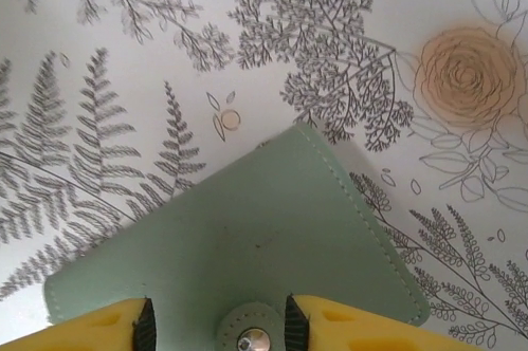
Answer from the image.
**Question:** The folded grey-green card holder at 244,233 — how far ahead of the fingertips along the approach axis? [cm]
**Answer:** 3.9

**Question:** From the jaws, how far left or right is the folded grey-green card holder at 244,233? [cm] Use signs: + is right.
**Answer:** 0.8

